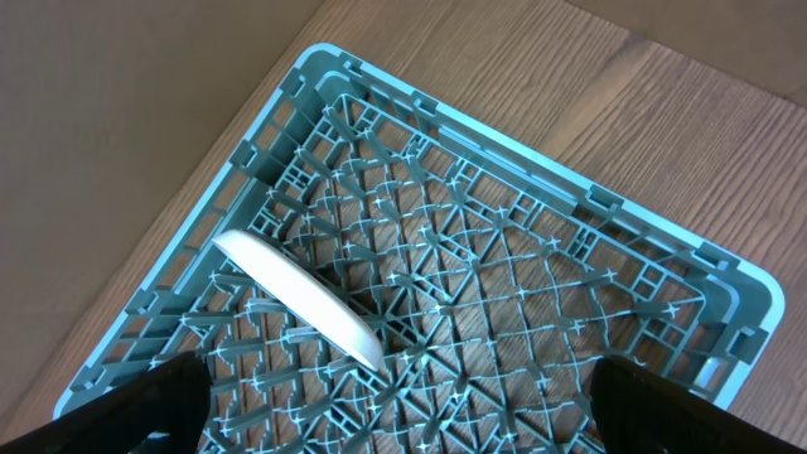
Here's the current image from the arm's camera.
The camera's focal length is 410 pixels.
- Looking at this photo, is the pink-white plate at (303,303) or the grey rack at (530,290) farther from where the picture was taken?
- the grey rack
- Before I go further, how long is the pink-white plate at (303,303)? No need to be exact.
- roughly 0.17 m
